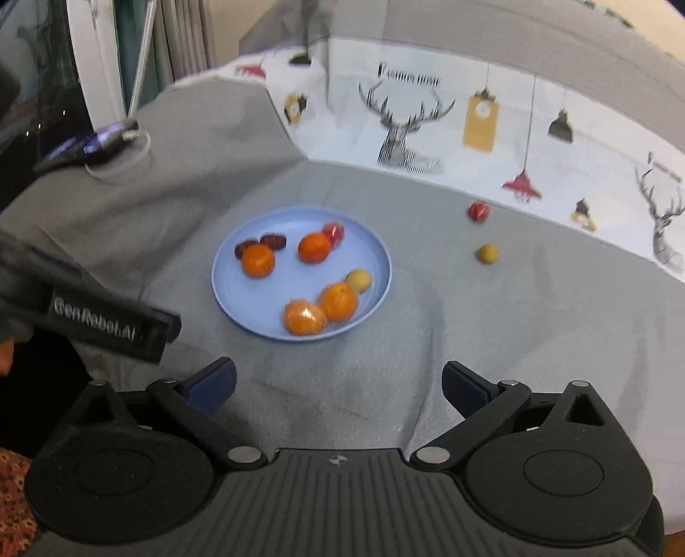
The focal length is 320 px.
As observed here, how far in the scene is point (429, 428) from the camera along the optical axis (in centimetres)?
25.2

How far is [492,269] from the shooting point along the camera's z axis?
0.389m

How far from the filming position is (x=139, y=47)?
1.827 feet

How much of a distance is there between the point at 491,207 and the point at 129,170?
1.701 ft

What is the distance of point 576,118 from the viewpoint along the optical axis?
43.9 cm

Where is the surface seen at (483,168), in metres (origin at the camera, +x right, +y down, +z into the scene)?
(0.264, -0.222, 0.526)

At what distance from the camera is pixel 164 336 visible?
113 millimetres

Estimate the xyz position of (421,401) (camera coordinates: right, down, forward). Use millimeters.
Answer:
(73, 103, 270)

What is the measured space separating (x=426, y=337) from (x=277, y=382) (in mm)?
154

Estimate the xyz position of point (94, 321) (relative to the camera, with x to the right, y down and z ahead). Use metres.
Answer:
(-0.088, 0.012, 0.089)

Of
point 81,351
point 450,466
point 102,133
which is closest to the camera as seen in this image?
point 450,466

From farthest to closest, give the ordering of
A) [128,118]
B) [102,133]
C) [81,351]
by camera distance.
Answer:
[128,118], [102,133], [81,351]

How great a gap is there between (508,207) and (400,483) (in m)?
0.546

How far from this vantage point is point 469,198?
0.492 meters

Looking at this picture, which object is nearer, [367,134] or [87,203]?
[87,203]

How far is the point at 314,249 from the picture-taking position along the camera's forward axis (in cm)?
36.0

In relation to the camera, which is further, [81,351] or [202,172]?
[202,172]

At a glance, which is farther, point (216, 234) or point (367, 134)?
point (367, 134)

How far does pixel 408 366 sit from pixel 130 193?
0.327m

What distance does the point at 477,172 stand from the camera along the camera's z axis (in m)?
0.528

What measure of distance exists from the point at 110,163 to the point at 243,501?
1.174 ft

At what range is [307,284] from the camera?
1.170 ft

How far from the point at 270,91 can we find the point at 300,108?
0.082m
